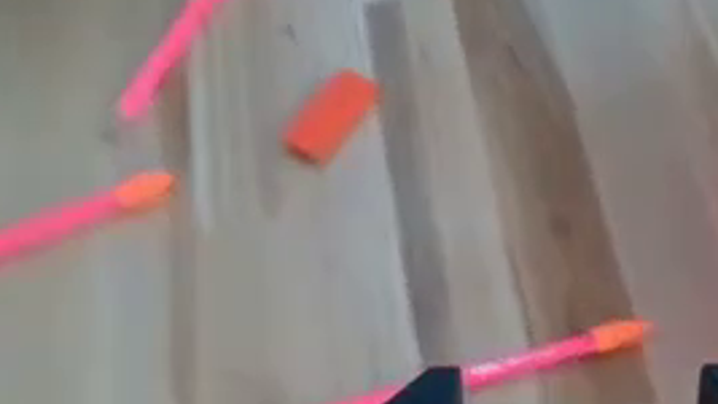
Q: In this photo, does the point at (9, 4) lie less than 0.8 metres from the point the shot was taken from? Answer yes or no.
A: yes
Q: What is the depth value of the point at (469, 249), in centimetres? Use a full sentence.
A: Seen from the camera, the point at (469, 249) lies at a depth of 36.9 centimetres.
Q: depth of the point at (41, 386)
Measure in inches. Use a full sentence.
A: The depth of the point at (41, 386) is 14.7 inches.
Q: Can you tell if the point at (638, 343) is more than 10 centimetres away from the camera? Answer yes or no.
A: yes
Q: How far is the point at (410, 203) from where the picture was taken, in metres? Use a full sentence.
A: The point at (410, 203) appears at a camera distance of 0.386 metres.
